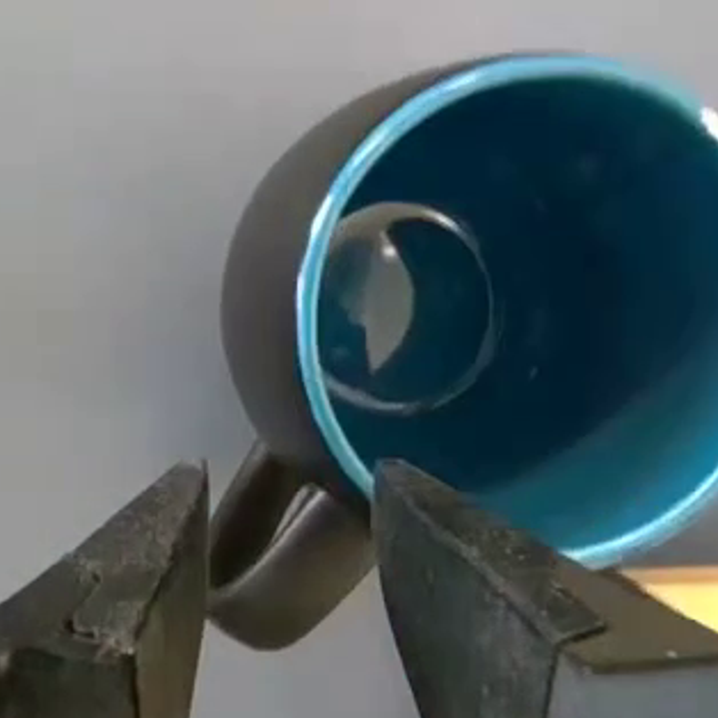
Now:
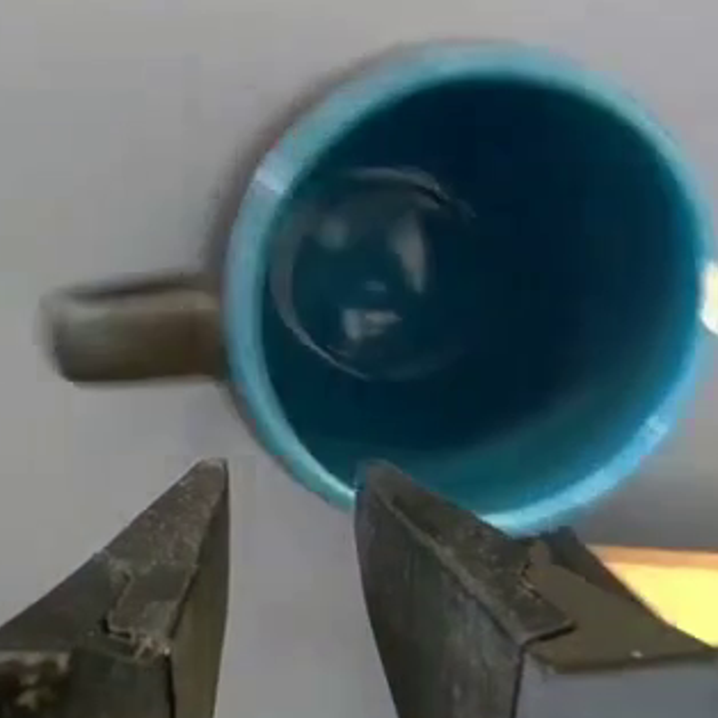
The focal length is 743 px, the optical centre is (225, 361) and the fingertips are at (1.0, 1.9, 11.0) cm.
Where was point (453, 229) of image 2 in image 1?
[468, 258]
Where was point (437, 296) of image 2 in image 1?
[460, 321]
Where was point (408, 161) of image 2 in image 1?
[412, 191]
